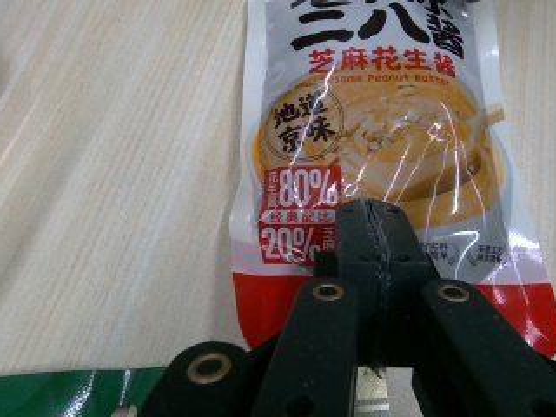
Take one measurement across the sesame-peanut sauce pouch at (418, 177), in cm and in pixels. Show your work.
True size ≈ 8.9 cm
Edges: (242, 177), (516, 177)
Apparent size = 516 − 242 = 274 px
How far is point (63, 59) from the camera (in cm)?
12.4
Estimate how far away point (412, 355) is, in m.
0.074
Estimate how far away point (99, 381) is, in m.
0.091
